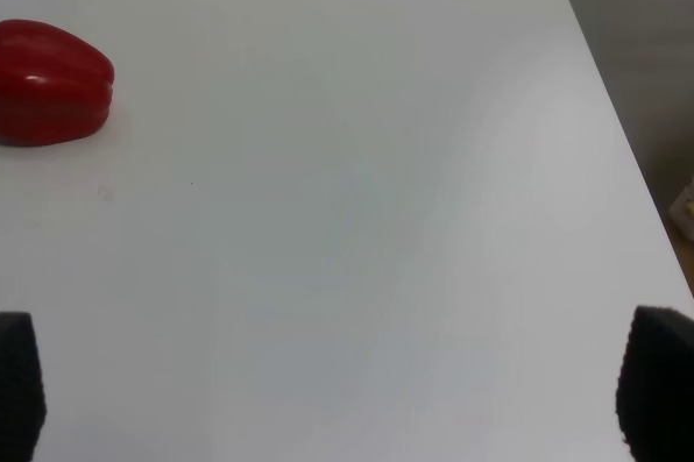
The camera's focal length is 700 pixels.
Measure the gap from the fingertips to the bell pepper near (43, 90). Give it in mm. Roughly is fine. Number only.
393
